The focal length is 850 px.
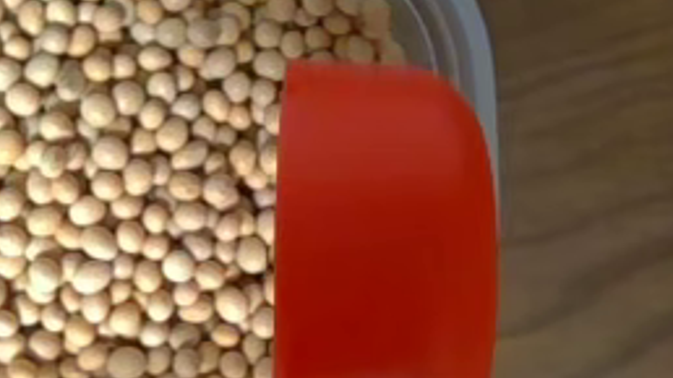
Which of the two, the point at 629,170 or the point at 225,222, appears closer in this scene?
the point at 225,222

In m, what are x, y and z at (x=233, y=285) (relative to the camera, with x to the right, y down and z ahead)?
(-0.023, 0.021, 0.184)

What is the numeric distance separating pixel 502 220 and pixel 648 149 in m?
0.047

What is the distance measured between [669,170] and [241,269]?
0.444 ft

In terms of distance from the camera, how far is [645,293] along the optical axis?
25.3 centimetres

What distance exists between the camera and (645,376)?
25.4 centimetres

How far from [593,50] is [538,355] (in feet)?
0.289

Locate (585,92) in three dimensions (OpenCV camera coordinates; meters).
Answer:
(0.069, -0.027, 0.247)

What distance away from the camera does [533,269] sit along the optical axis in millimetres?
247

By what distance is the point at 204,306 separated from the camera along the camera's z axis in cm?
18.4

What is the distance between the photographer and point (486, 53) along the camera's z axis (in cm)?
16.7

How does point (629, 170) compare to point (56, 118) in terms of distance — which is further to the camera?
point (629, 170)

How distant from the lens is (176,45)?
7.09 inches

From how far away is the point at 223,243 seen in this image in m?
0.183

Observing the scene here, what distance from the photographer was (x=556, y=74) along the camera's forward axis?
9.67 inches

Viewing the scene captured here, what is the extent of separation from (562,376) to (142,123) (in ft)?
0.479

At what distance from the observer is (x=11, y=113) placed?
0.171 m

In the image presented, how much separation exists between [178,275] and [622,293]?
0.451 ft

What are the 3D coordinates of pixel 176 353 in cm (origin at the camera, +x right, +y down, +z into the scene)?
(-3.5, 3.6, 18.0)

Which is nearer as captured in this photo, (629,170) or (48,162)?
(48,162)
